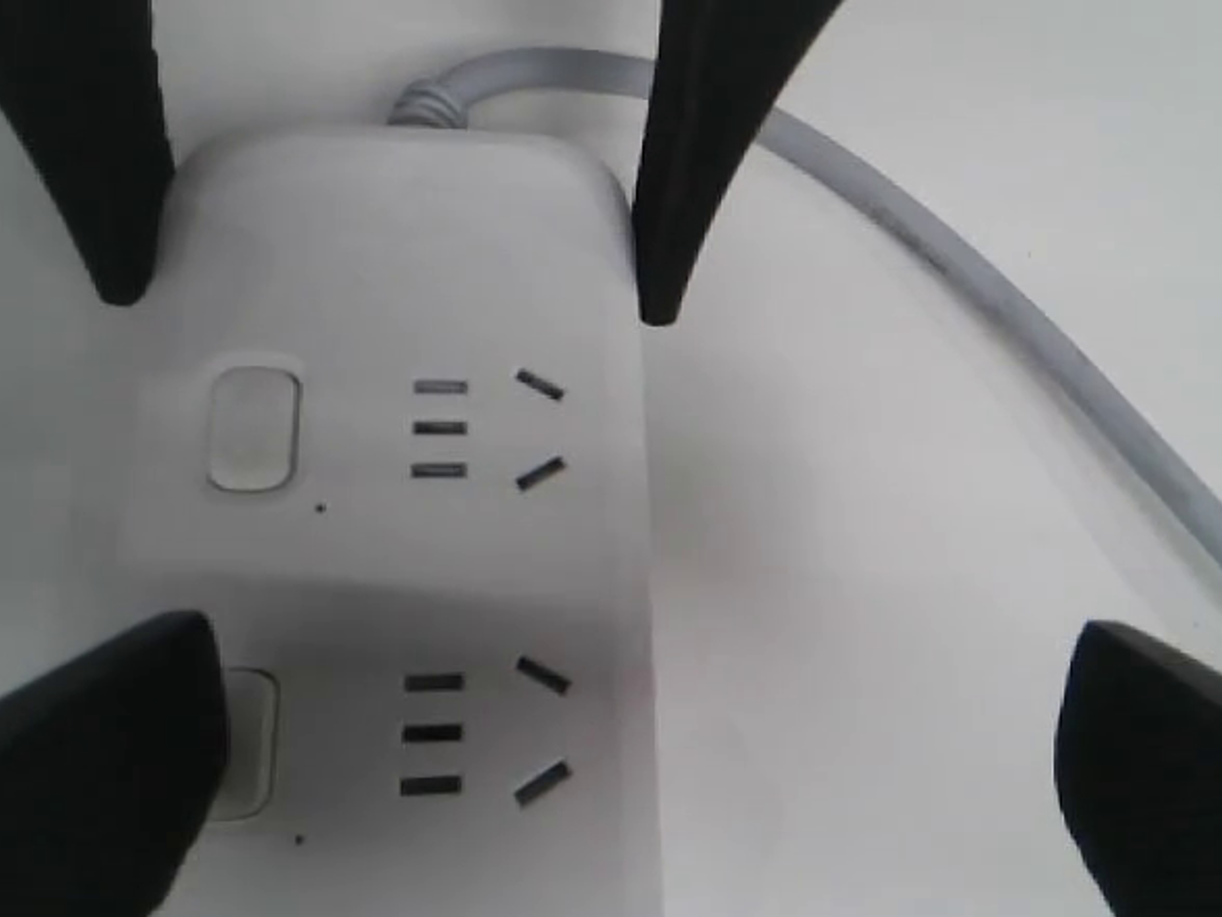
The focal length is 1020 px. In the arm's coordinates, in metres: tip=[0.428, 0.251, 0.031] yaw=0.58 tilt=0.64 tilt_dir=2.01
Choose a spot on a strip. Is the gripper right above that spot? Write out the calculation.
Strip: at (385, 231)
Where the gripper would land: (621, 746)
Error right in the picture ≈ -0.037 m
Error up in the picture ≈ 0.076 m
Picture right, in the arm's axes = (cos(yaw), sin(yaw)) = (cos(0.58), sin(0.58)) = (0.836, 0.548)
Picture up, in the arm's axes = (-sin(yaw), cos(yaw)) = (-0.548, 0.836)
Move = error right × picture right + error up × picture up = -0.037 × (0.836, 0.548) + 0.076 × (-0.548, 0.836) = (-0.073, 0.043) m
Target = tip + move = (0.428, 0.251) + (-0.073, 0.043) = (0.355, 0.294) m
Length of the move = √((-0.073)² + 0.043²) = 0.085 m
Lined up (within 0.02 m)? 0.085 ≥ 0.02, so no
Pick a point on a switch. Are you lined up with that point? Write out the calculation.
Switch: at (254, 737)
Where the gripper would land: (621, 746)
Error right in the picture ≈ -0.048 m
Error up in the picture ≈ 0.002 m
Picture right, in the arm's axes = (cos(yaw), sin(yaw)) = (cos(0.58), sin(0.58)) = (0.836, 0.548)
Picture up, in the arm's axes = (-sin(yaw), cos(yaw)) = (-0.548, 0.836)
Move = error right × picture right + error up × picture up = -0.048 × (0.836, 0.548) + 0.002 × (-0.548, 0.836) = (-0.041, -0.025) m
Target = tip + move = (0.428, 0.251) + (-0.041, -0.025) = (0.387, 0.226) m
Length of the move = √((-0.041)² + (-0.025)²) = 0.048 m
Lined up (within 0.02 m)? 0.048 ≥ 0.02, so no
